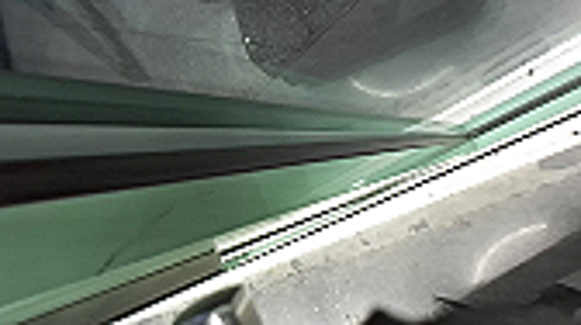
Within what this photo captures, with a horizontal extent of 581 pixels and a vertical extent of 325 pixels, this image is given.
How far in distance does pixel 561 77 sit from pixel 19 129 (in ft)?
2.711

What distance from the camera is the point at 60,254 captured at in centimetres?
13.5

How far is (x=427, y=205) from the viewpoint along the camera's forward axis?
0.977m

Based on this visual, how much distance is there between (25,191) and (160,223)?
2.38 inches

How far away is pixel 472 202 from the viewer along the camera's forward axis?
90.1cm

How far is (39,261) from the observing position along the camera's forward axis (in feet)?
0.426

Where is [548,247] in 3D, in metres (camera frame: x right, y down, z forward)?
(0.667, 0.220, 0.804)

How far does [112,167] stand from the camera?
4.77 inches

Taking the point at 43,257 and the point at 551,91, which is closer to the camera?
the point at 43,257

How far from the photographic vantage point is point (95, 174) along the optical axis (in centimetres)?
11.5

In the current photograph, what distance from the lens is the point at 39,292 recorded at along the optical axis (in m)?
0.134

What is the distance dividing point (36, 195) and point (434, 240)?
104.3 centimetres

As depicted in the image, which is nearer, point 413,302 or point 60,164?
point 60,164

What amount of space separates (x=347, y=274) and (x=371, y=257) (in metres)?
0.129

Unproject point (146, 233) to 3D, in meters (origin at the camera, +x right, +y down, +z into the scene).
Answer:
(-0.071, 0.036, 0.156)

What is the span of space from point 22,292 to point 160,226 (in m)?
0.057

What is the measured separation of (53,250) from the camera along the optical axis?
0.132m

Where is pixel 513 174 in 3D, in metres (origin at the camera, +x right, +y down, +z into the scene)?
(0.602, 0.033, 0.839)

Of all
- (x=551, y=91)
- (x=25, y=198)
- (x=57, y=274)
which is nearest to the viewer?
(x=25, y=198)

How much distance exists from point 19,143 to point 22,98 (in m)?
0.021

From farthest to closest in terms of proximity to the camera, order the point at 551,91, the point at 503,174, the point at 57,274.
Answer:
the point at 503,174 > the point at 551,91 > the point at 57,274

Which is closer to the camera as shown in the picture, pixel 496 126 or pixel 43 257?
pixel 43 257

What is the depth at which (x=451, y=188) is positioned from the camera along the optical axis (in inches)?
36.65
